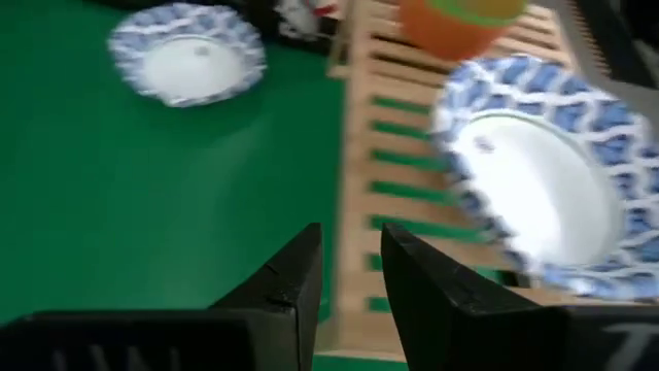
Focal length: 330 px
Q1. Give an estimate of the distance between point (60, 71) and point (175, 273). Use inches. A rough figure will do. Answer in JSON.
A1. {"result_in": 12}

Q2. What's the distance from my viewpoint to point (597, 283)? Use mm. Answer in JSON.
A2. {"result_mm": 176}

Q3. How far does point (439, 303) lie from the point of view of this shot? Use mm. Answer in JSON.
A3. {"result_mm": 66}

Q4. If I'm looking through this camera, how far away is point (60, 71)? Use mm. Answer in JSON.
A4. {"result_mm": 405}

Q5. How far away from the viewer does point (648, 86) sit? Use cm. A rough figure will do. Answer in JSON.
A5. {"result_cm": 212}

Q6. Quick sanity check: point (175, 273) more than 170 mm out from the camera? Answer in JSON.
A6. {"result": true}

